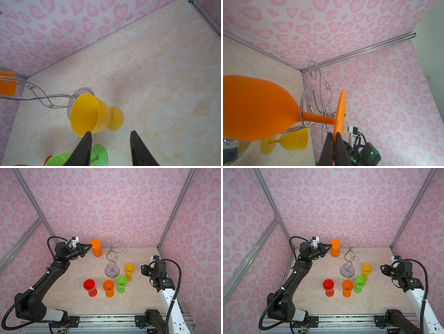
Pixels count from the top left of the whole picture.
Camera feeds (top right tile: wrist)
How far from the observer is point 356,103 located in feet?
2.626

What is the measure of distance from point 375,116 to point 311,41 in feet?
2.231

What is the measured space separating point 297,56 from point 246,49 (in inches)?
11.53

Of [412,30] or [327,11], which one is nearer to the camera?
[327,11]

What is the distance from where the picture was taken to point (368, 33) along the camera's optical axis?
2.095ft

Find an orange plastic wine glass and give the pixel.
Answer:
[246, 110]

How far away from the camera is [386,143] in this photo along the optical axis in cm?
72.3

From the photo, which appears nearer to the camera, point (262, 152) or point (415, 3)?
point (262, 152)

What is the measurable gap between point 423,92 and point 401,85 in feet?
0.488

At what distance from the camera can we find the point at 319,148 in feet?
2.644

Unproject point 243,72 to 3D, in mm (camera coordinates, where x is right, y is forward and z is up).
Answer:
(-360, 389, 42)

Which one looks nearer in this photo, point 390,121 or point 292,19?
point 292,19

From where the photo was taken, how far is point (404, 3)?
1.602 ft

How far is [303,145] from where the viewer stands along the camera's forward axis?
396mm

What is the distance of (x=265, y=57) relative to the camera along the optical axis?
20.33 inches

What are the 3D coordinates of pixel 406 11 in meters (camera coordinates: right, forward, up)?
(0.400, 0.541, 0.372)

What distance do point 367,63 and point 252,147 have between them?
82.6cm

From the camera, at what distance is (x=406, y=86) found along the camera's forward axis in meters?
0.742
